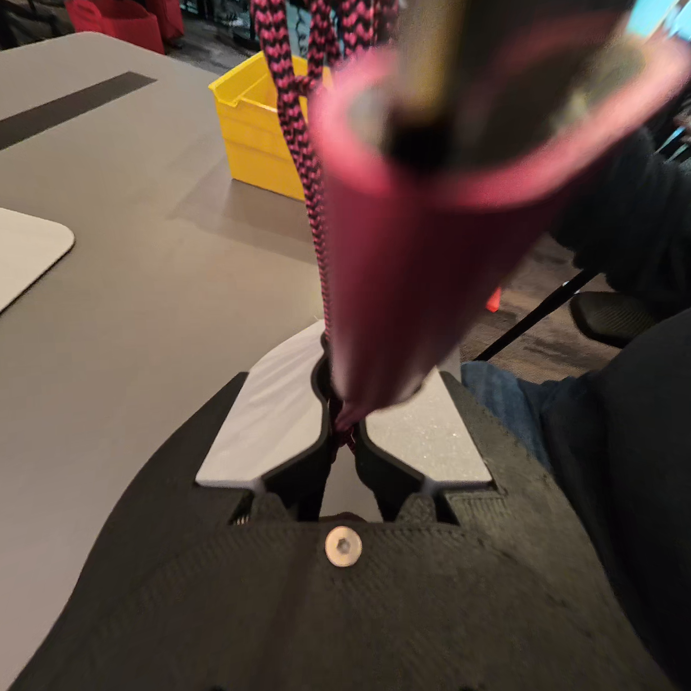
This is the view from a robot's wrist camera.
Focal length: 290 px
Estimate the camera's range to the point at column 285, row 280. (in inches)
About 13 inches
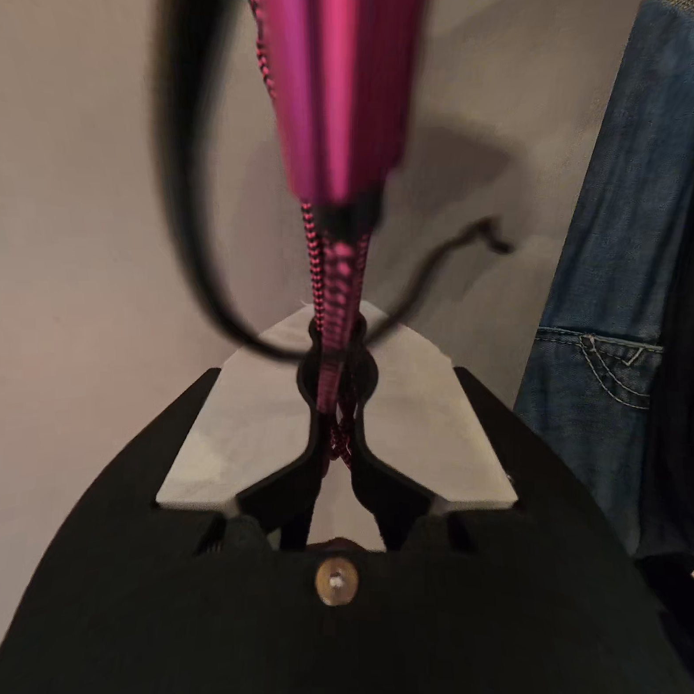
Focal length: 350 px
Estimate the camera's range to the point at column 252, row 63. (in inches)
About 6 inches
